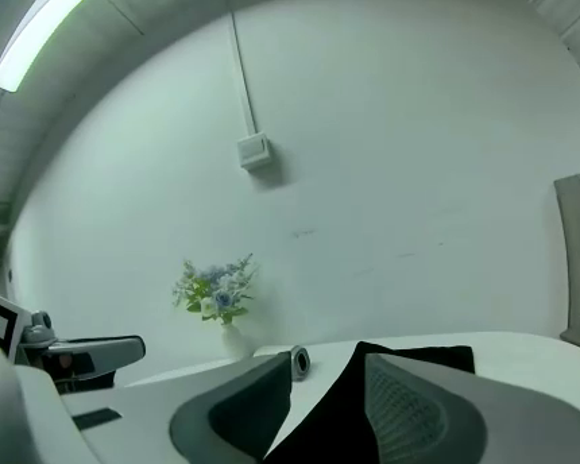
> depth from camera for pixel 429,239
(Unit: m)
approximately 0.486 meters
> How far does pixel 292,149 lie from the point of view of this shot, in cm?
approximately 59.4 centimeters
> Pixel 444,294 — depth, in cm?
approximately 46.1 centimeters
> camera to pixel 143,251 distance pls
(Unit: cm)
approximately 69.2 centimeters
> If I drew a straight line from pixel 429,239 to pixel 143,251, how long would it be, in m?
approximately 0.952 meters
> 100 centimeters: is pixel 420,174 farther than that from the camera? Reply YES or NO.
NO
